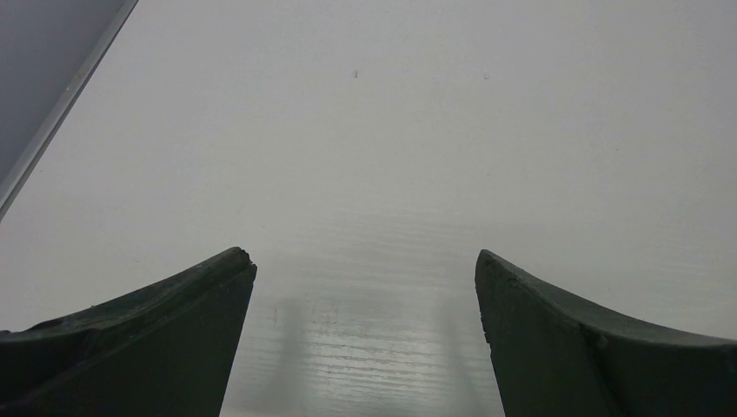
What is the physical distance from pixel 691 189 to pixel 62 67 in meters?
0.455

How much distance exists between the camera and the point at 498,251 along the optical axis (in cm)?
20.2

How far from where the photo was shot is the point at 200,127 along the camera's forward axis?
0.810 feet

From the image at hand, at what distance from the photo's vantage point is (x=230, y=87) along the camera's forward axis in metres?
0.263

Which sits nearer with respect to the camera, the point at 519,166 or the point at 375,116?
the point at 519,166

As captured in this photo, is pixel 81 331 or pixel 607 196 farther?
pixel 607 196

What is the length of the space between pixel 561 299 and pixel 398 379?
4.05 inches

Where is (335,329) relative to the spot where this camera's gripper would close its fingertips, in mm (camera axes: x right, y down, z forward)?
(-14, 41, 35)

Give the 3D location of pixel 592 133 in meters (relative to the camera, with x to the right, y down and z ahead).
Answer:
(0.139, -0.051, 0.238)

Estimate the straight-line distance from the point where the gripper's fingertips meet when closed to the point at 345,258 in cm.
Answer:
5.4

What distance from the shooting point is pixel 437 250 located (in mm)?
203

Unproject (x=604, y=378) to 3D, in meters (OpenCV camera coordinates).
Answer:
(0.042, 0.030, 0.067)

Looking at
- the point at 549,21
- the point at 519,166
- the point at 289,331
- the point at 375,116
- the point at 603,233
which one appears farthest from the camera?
the point at 549,21

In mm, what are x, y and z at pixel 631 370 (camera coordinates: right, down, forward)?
(42, 26, 61)

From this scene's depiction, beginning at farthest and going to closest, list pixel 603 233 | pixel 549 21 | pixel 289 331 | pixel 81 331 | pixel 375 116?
pixel 549 21 → pixel 375 116 → pixel 603 233 → pixel 289 331 → pixel 81 331

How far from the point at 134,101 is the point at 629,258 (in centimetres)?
32.4

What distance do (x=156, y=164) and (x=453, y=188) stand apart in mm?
183

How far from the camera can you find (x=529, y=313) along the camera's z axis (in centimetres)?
9.9

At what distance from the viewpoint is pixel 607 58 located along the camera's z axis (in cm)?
26.9

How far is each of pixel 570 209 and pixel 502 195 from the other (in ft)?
0.125

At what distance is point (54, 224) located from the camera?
0.705 feet

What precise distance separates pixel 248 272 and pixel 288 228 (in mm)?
70

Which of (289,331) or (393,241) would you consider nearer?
(289,331)

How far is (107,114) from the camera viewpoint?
10.01 inches

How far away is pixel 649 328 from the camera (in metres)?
0.075

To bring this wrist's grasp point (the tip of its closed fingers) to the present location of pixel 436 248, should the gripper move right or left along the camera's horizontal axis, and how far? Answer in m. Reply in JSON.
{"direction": "right", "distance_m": 0.039}

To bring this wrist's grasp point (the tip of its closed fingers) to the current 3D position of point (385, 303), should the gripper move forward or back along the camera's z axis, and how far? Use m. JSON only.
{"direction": "forward", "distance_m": 0.041}
